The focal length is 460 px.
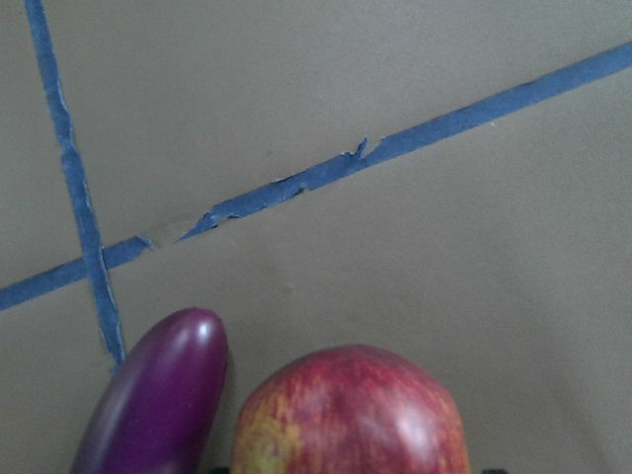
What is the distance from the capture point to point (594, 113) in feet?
0.605

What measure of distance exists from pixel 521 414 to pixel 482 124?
11.5 cm

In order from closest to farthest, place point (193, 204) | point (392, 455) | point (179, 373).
1. point (392, 455)
2. point (179, 373)
3. point (193, 204)

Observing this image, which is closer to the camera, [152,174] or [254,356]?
[254,356]

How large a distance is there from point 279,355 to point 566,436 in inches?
4.33

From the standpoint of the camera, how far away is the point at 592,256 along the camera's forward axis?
0.175 m

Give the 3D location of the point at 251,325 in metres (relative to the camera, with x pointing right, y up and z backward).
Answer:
(-0.028, -0.038, -0.191)

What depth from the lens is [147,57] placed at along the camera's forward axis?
8.82 inches

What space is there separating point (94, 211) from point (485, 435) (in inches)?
7.54

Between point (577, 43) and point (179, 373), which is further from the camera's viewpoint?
point (577, 43)

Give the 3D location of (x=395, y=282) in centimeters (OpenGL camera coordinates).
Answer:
(3.2, -1.9, -18.5)

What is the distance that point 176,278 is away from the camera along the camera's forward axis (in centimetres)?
20.0

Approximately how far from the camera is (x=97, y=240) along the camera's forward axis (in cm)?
20.9

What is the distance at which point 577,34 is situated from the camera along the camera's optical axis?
0.192 m

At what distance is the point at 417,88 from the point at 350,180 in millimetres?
50

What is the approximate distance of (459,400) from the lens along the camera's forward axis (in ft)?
0.566

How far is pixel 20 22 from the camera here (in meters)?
0.241

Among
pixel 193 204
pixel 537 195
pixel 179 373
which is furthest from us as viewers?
pixel 193 204

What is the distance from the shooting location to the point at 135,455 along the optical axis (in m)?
0.149

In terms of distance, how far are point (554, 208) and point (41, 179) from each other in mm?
231

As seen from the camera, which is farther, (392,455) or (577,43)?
(577,43)

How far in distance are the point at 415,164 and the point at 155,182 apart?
0.117 meters

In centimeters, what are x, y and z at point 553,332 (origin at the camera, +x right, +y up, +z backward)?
(8.9, -3.6, -17.2)
